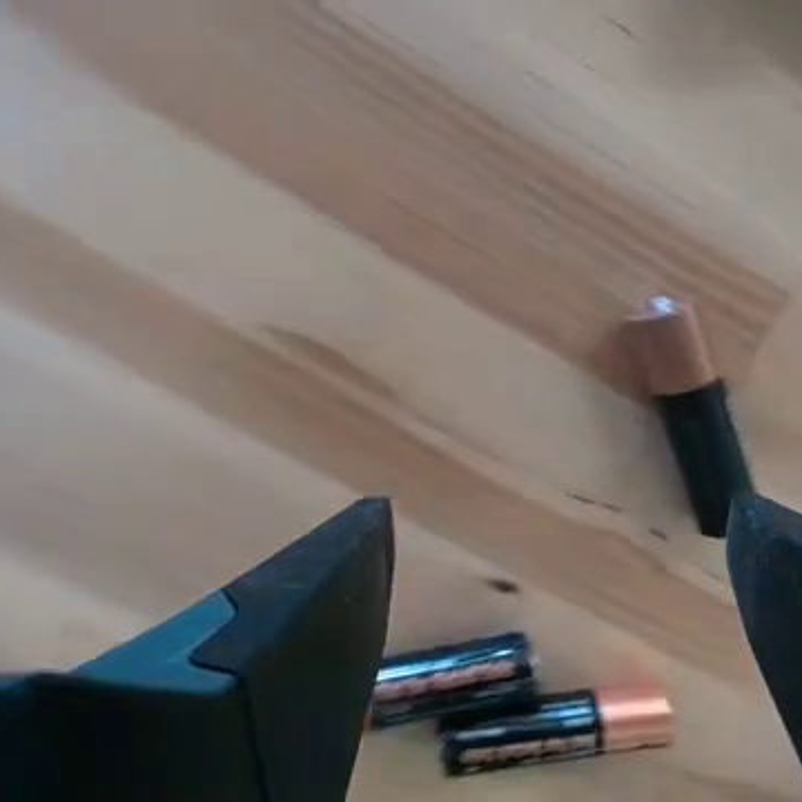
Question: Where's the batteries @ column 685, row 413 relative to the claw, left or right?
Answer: right

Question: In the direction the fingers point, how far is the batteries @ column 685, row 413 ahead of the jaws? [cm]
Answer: 4.3 centimetres

